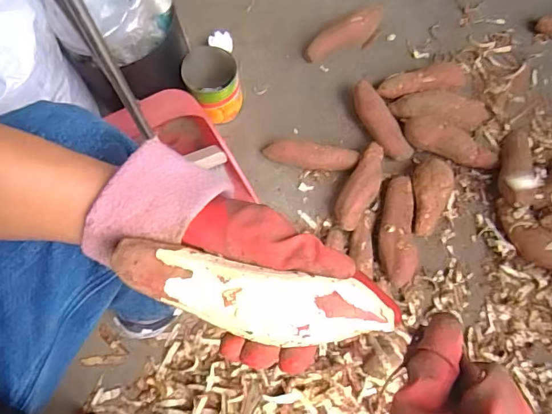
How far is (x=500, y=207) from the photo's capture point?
0.79m

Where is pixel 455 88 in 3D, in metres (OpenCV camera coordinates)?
(0.344, -0.228, 0.846)

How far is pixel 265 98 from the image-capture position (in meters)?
0.90

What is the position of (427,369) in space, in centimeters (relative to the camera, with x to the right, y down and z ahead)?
(9.5, 10.2, 27.8)

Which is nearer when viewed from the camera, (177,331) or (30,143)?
(30,143)

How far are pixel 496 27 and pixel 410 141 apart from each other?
35.1cm

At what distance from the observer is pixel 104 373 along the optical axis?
2.471 ft

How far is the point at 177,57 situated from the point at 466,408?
0.72 m

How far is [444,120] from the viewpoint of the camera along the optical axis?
79.8cm

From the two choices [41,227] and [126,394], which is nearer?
[41,227]

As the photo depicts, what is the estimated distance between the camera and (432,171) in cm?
78.1

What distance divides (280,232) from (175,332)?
1.773 feet

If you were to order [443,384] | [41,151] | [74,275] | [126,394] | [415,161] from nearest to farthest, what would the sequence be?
[443,384] → [41,151] → [74,275] → [126,394] → [415,161]

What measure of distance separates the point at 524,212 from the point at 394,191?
0.22 m

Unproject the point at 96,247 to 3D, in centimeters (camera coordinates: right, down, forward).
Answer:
(-12.6, 2.8, 31.1)

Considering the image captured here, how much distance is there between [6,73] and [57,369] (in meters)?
0.44

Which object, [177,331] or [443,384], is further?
[177,331]

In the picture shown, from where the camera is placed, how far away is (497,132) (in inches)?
33.48

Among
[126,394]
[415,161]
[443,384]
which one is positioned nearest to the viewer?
[443,384]

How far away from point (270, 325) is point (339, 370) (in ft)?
1.57

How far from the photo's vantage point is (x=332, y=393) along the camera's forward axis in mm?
689

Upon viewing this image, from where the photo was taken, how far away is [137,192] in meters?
0.30

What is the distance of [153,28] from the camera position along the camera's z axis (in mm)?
755
